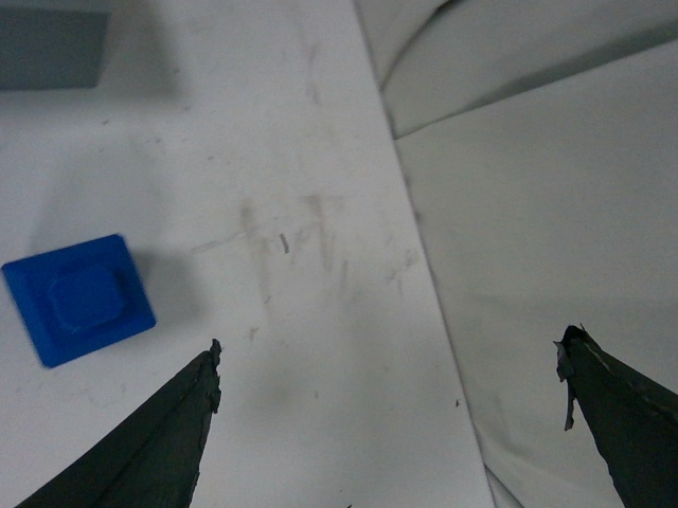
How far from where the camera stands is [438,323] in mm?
396

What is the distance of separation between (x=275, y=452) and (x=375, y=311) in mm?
133

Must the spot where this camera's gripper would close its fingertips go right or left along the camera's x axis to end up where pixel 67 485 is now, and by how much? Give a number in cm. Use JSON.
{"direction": "left", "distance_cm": 4.9}

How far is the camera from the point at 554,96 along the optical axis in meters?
0.226

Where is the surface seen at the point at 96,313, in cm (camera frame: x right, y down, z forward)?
(-9.5, 2.1, 16.4)

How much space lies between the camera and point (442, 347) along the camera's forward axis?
0.397 m

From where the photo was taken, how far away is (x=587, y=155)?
0.224m

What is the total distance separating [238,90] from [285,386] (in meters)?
0.217

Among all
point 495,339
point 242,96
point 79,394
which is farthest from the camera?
point 495,339

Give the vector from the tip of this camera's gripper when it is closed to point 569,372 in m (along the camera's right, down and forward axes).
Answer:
(0.047, 0.004, -0.001)

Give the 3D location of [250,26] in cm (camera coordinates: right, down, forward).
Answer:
(-6.7, -17.5, 31.4)

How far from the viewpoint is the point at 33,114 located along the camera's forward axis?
232mm

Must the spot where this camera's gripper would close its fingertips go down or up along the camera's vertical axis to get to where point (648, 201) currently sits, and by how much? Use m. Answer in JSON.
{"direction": "up", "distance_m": 0.051}

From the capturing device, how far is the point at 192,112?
0.931 feet

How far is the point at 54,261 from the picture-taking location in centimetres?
16.8

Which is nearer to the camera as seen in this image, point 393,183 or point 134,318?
point 134,318

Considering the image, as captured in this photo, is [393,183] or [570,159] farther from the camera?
[393,183]

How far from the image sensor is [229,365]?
0.923 feet

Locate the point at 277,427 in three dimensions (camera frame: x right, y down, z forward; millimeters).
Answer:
(-44, 119, 297)

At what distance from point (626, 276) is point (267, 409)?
0.238 meters

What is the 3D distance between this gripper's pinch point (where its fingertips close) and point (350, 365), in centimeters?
24.4

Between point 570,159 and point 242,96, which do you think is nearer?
point 570,159

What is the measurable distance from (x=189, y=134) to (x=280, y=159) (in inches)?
2.66

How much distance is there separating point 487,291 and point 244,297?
0.186 m

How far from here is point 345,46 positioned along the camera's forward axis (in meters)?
0.364

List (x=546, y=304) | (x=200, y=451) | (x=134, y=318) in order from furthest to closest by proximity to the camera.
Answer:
(x=546, y=304)
(x=134, y=318)
(x=200, y=451)
